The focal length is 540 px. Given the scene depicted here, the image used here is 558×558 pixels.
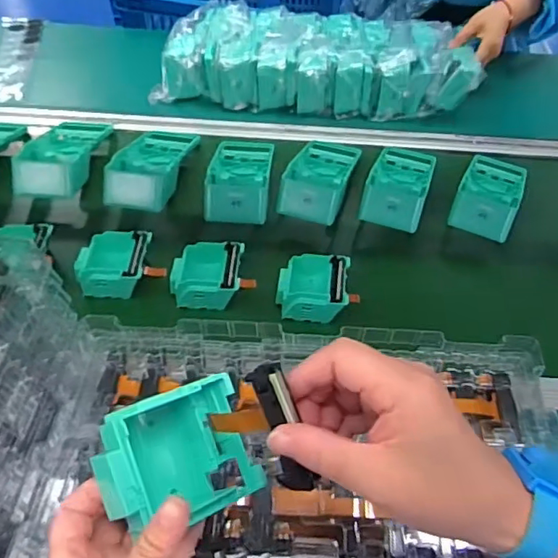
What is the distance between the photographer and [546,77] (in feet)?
3.661

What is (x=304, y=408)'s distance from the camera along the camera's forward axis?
28.2 cm

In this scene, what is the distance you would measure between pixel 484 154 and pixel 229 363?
591 millimetres

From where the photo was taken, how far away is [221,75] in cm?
86.0

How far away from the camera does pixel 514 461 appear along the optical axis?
0.274 m

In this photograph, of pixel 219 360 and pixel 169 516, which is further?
pixel 219 360

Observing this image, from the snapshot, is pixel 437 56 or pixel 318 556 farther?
pixel 437 56

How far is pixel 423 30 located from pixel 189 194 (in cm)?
55.4

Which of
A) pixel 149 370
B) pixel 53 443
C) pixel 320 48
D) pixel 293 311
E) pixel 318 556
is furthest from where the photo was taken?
pixel 320 48

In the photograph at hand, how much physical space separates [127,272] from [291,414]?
1.312ft

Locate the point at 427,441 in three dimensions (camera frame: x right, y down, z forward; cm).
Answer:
(6.7, 7.4, 23.9)

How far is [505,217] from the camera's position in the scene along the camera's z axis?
69.0 centimetres

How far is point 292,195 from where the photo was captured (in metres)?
0.716

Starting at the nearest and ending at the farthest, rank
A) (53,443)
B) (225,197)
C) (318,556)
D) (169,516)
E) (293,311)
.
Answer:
(169,516)
(318,556)
(53,443)
(293,311)
(225,197)

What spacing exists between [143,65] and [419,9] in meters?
0.603

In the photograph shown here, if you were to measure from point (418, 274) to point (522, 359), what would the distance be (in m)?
0.351

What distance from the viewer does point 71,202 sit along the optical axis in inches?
30.08

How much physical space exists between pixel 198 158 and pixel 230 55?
0.173 m

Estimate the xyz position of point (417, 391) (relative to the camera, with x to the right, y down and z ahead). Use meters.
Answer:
(0.063, 0.051, 0.240)

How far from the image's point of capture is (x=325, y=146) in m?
0.835

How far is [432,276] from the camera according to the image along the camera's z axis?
2.502 ft

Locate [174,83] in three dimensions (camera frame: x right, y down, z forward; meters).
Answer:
(-0.171, -0.321, 0.903)

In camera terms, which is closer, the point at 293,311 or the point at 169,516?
the point at 169,516
